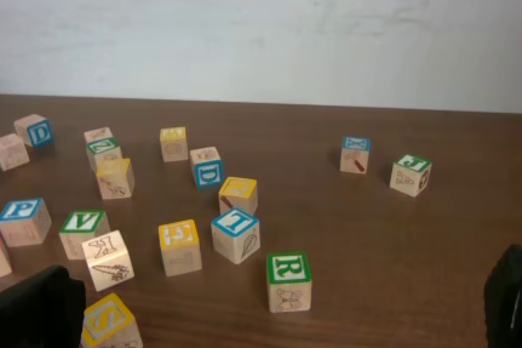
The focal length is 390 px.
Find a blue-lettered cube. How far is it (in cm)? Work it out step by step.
Pixel: (23, 221)
Edge pixels: (21, 201), (26, 245)
Size in pixels = √((26 − 21)² + (245 − 201)²) = 44 px
Actual size ≈ 4.1 cm
Distance from the camera = focal length × actual size ÷ size in pixels = 390 × 4.1 ÷ 44 = 36.3 cm
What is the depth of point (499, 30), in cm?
55.0
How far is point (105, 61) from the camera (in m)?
0.644
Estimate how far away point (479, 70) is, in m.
0.581
